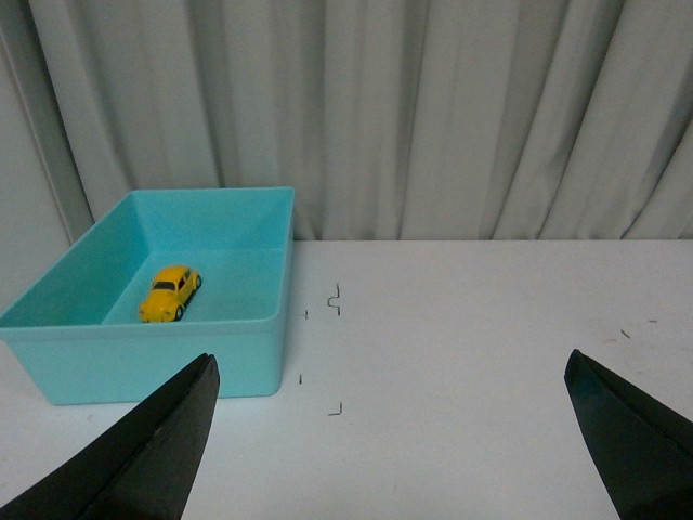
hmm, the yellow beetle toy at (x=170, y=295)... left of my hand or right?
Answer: Left.
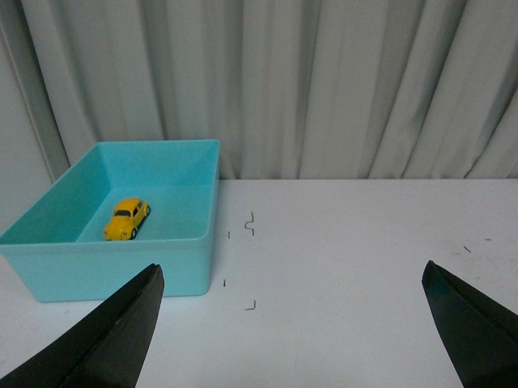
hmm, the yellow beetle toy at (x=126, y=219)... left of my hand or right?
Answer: Left.
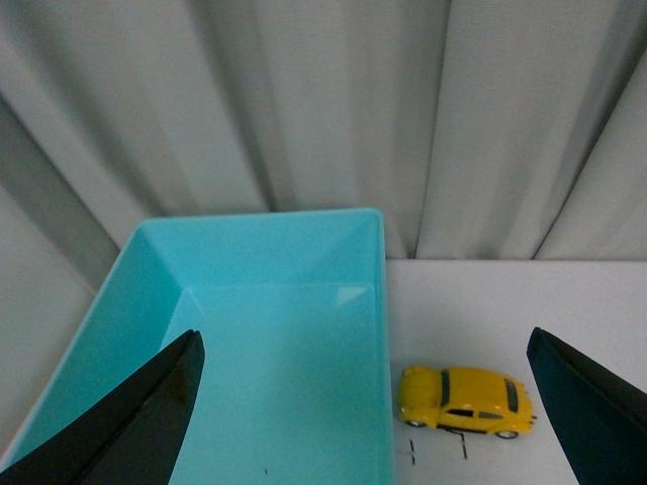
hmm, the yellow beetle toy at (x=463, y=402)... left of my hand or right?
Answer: Right.
